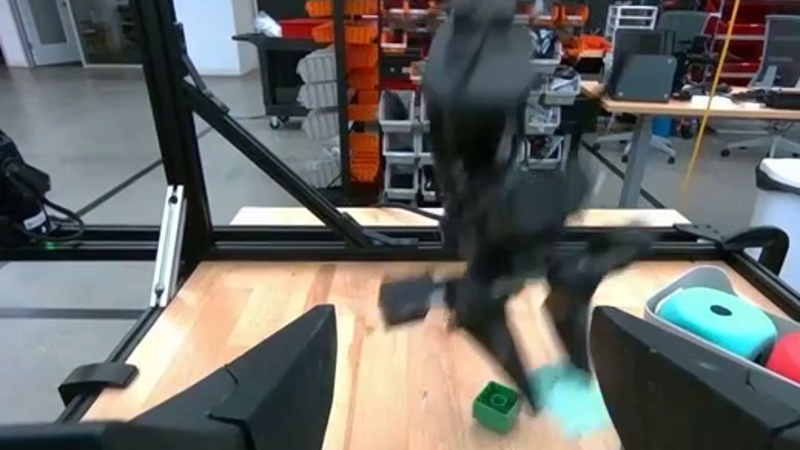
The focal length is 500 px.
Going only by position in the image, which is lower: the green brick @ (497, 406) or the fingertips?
the green brick @ (497, 406)

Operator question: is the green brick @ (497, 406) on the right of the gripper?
yep

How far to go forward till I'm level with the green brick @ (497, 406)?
24.5 cm

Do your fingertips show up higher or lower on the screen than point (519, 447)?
higher

